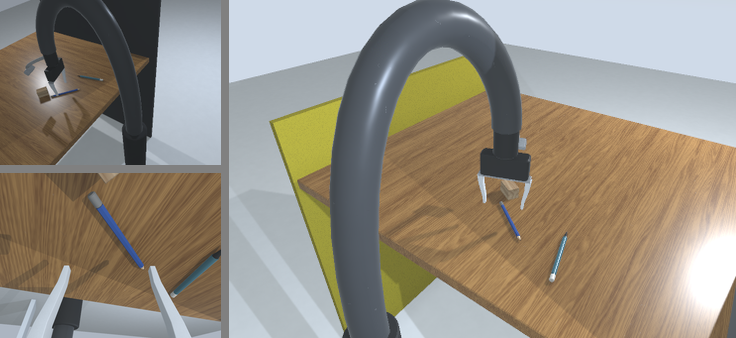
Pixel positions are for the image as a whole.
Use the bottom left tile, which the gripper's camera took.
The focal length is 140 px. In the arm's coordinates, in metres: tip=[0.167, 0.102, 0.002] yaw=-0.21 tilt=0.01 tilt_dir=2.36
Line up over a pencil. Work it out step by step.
Pencil: at (114, 226)
Spot straight below the gripper: (109, 238)
Error right in the image ≈ 0.005 m
Error up in the image ≈ 0.025 m
Image right, in the arm's axes = (cos(yaw), sin(yaw)) = (cos(-0.21), sin(-0.21)) = (0.978, -0.208)
Image up, in the arm's axes = (-sin(yaw), cos(yaw)) = (0.208, 0.978)
Move = error right × image right + error up × image up = 0.005 × (0.978, -0.208) + 0.025 × (0.208, 0.978) = (0.010, 0.023) m
Target = tip + move = (0.167, 0.102) + (0.010, 0.023) = (0.177, 0.125) m
Length of the move = √(0.010² + 0.023²) = 0.025 m
Lined up to begin with (within 0.02 m)? 0.025 ≥ 0.02, so no
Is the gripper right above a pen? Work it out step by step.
Pen: at (197, 273)
Spot straight below the gripper: (109, 238)
Error right in the image ≈ 0.136 m
Error up in the image ≈ -0.064 m
Image right, in the arm's axes = (cos(yaw), sin(yaw)) = (cos(-0.21), sin(-0.21)) = (0.978, -0.208)
Image up, in the arm's axes = (-sin(yaw), cos(yaw)) = (0.208, 0.978)
Move = error right × image right + error up × image up = 0.136 × (0.978, -0.208) + (-0.064) × (0.208, 0.978) = (0.120, -0.091) m
Target = tip + move = (0.167, 0.102) + (0.120, -0.091) = (0.287, 0.011) m
Length of the move = √(0.120² + (-0.091)²) = 0.151 m
Lined up (within 0.02 m)? 0.151 ≥ 0.02, so no
